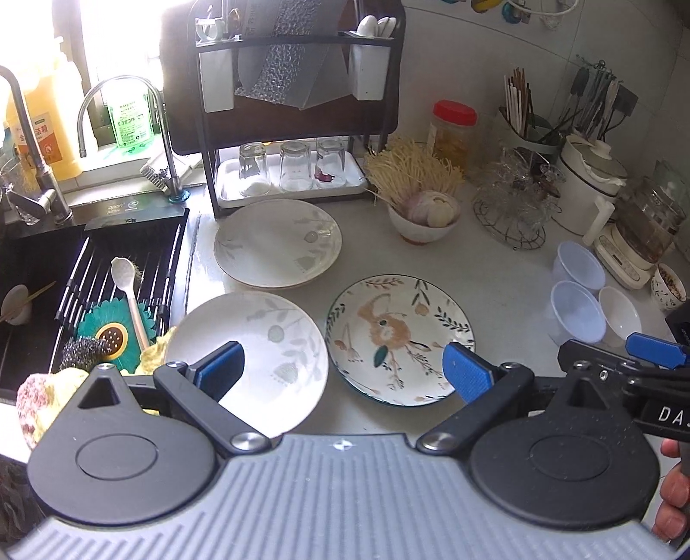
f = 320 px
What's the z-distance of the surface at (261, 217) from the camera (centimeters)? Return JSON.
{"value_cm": 50.1}
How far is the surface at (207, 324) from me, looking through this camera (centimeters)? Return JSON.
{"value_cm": 36.6}
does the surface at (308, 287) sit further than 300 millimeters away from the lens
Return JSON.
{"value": true}
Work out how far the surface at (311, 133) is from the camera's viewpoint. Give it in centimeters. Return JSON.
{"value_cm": 53.9}
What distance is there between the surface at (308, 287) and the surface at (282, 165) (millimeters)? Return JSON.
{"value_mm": 252}
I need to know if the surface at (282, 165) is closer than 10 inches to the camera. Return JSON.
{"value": false}
